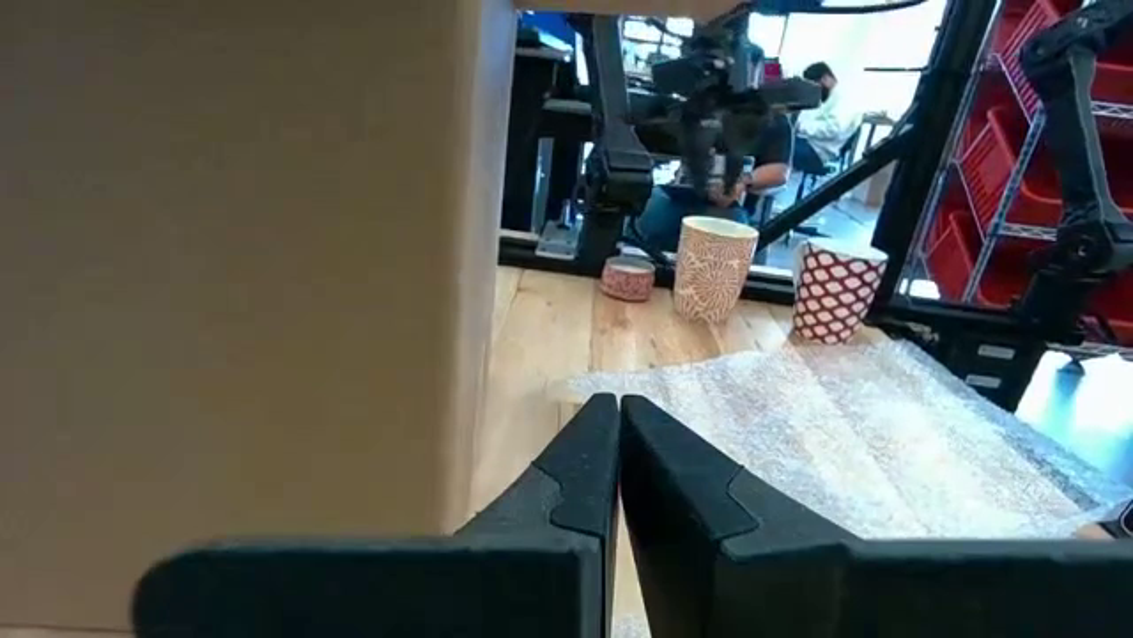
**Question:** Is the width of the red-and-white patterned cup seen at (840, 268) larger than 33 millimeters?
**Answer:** Yes

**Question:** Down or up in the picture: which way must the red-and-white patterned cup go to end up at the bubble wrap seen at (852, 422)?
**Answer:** down

